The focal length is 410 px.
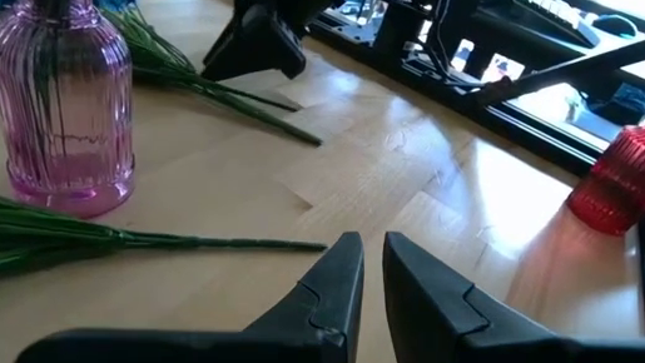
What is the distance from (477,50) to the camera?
0.844 meters

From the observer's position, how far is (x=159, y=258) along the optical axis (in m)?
0.219

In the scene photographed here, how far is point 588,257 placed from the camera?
340mm

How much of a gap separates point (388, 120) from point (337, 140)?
93 millimetres

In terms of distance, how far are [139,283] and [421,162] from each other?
27.2cm

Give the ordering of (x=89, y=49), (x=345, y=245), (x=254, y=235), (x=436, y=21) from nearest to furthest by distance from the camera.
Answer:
(x=345, y=245) → (x=89, y=49) → (x=254, y=235) → (x=436, y=21)

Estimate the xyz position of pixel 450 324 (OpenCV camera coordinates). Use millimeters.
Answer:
(19, 22, 61)

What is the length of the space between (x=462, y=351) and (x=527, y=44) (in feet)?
2.845

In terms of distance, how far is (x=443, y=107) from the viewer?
1.708ft

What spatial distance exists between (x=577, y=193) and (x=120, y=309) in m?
0.405

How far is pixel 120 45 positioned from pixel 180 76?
16.6 centimetres

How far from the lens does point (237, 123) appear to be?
13.79 inches

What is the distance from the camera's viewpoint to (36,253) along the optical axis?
0.623 ft

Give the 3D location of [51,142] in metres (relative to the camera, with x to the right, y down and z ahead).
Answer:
(-0.130, -0.019, 0.193)

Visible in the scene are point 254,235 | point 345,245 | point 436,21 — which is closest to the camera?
point 345,245

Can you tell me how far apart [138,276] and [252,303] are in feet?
0.197

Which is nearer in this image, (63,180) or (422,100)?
(63,180)

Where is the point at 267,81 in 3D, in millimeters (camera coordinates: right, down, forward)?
(-58, -105, 430)

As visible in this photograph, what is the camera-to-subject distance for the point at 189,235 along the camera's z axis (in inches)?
9.31

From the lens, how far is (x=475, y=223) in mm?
332

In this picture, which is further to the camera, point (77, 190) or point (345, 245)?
point (77, 190)

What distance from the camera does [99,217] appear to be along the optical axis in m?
0.228

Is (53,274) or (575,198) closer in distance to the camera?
(53,274)
